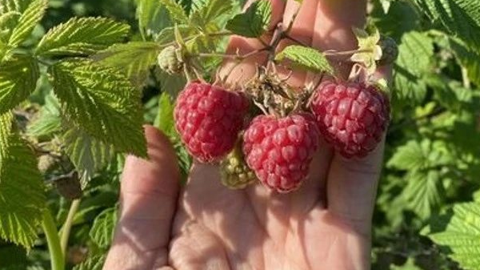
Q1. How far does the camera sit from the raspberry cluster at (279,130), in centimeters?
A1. roughly 31.8 cm

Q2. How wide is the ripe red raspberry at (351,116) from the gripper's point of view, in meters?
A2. roughly 0.020 m

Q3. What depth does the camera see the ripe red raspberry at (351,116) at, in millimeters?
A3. roughly 318 mm

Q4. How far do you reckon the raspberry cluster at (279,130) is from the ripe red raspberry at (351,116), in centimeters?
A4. roughly 2.0 cm

